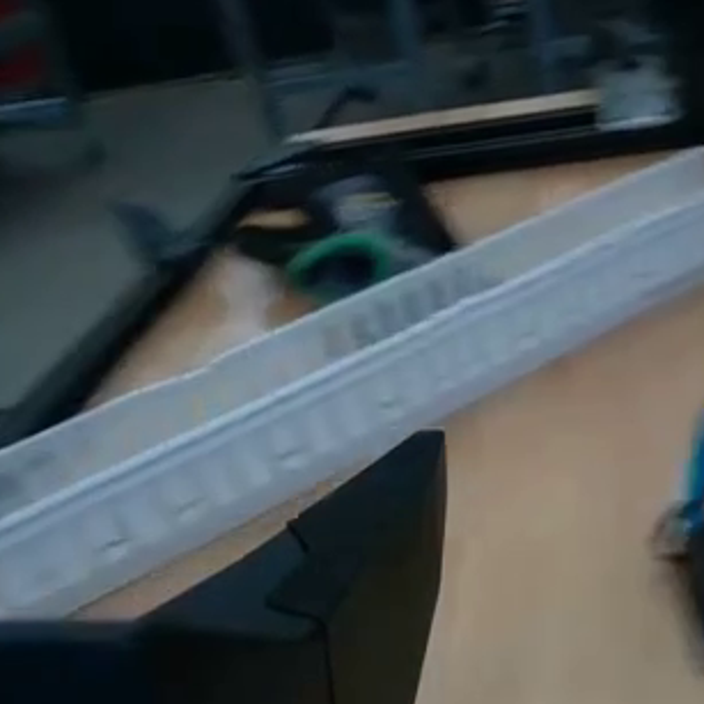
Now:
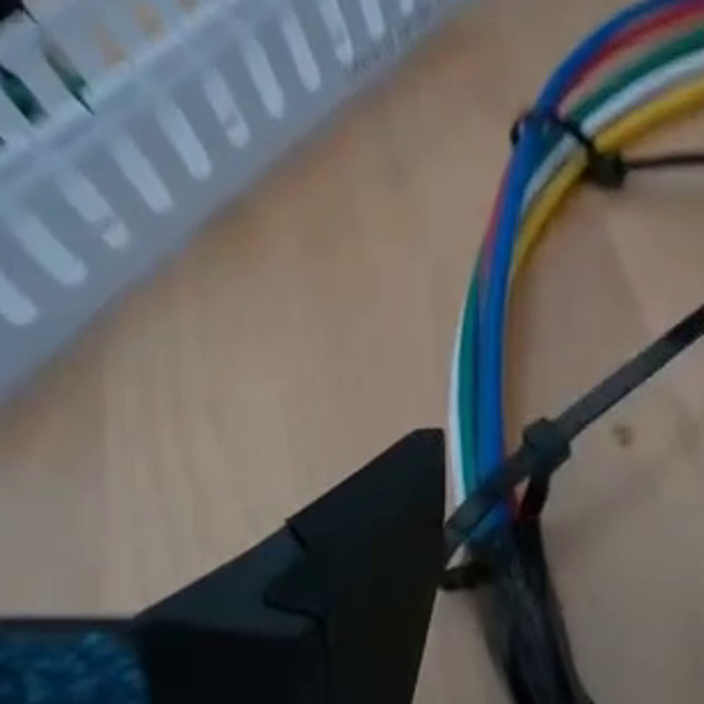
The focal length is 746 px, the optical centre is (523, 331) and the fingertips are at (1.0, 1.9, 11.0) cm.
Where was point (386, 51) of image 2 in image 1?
[670, 288]
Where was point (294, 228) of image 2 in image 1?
[592, 377]
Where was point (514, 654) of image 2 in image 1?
out of view
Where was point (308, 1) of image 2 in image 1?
[635, 254]
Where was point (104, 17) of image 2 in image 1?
[514, 249]
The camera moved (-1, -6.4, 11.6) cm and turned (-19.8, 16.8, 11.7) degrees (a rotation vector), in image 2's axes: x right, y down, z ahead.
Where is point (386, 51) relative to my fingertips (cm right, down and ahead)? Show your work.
Match in image 1: (670, 288)
Lens distortion: small
Without the rotation = (670, 288) rotated by (19.8, -16.8, -11.7) degrees = (411, 6)
Shift in y = 6 - 51 = -45 px
Pixels from centre = 6 - 331 = -325 px
Depth = (focal length * move down - pixels from centre * move ahead) / shift = (746 * (-6.4) - (-325) * 11.6) / (-45) = (-4774.4 - (-3770)) / (-45) = -1004.4 / (-45) = 22.3 cm
Right of the camera = (x - centre x) * depth / focal length = (386 - 523) * 22.3 / 746 = -4.1 cm
Down from the camera = (y - centre y) * depth / focal length = (51 - 331) * 22.3 / 746 = -8.4 cm
From the fingertips = (right, down, depth) - fingertips = (-4.1, -8.4, 22.3) - (1.0, 1.9, 11.0) = (-5.1, -10.3, 11.3) cm
If I closed now, would that point be between the fingertips? no
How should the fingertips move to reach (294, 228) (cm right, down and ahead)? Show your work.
Match in image 1: (592, 377)
Lens distortion: small
Without the rotation = (592, 377) rotated by (19.8, -16.8, -11.7) degrees = (349, 119)
Shift in y = 119 - 228 = -109 px
Pixels from centre = 119 - 331 = -212 px
Depth = (focal length * move down - pixels from centre * move ahead) / shift = (746 * (-6.4) - (-212) * 11.6) / (-109) = (-4774.4 - (-2459.2)) / (-109) = -2315.2 / (-109) = 21.2 cm
Right of the camera = (x - centre x) * depth / focal length = (294 - 523) * 21.2 / 746 = -6.5 cm
Down from the camera = (y - centre y) * depth / focal length = (228 - 331) * 21.2 / 746 = -2.9 cm
From the fingertips = (right, down, depth) - fingertips = (-6.5, -2.9, 21.2) - (1.0, 1.9, 11.0) = (-7.5, -4.8, 10.2) cm
If I closed now, would that point be between the fingertips? no
